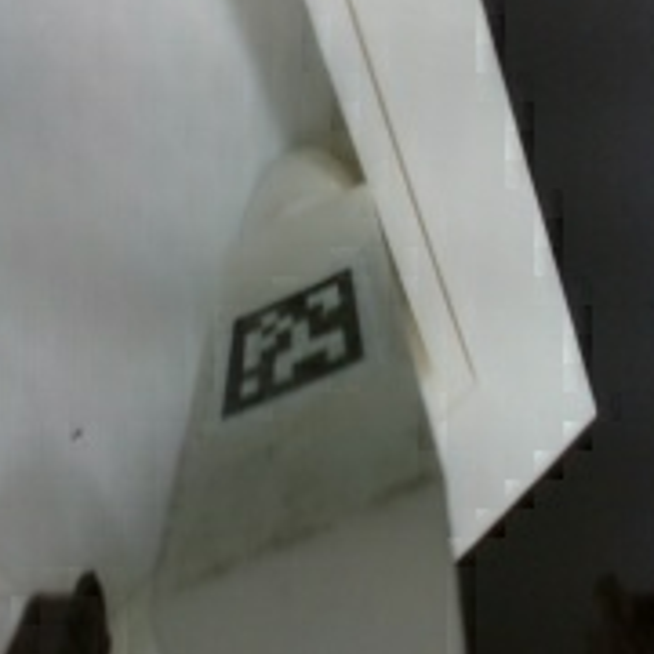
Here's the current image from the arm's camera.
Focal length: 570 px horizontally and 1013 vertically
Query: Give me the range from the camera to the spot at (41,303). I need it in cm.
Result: 14.5 centimetres
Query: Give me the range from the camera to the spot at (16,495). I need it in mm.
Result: 156 millimetres
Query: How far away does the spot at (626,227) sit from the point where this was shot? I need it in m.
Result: 0.151 metres
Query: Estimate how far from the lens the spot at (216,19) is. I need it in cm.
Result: 13.3 centimetres
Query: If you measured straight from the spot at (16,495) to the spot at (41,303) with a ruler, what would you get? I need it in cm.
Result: 3.4 centimetres
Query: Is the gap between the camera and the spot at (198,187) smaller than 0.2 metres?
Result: Yes
